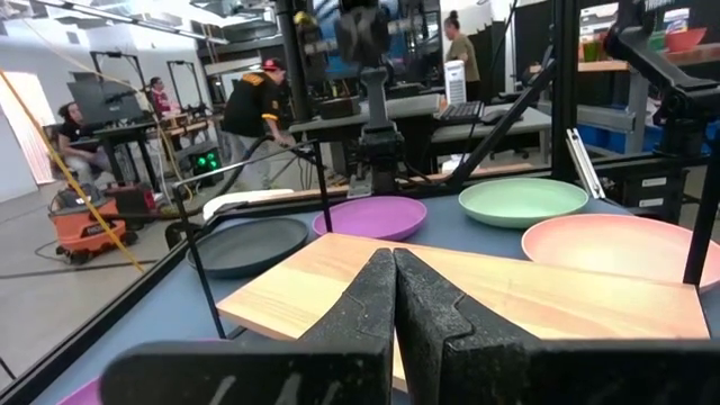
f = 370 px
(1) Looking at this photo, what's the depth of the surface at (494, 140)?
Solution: 73.2 centimetres
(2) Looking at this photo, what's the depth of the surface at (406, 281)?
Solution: 8.4 centimetres
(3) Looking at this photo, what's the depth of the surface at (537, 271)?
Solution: 35.9 centimetres
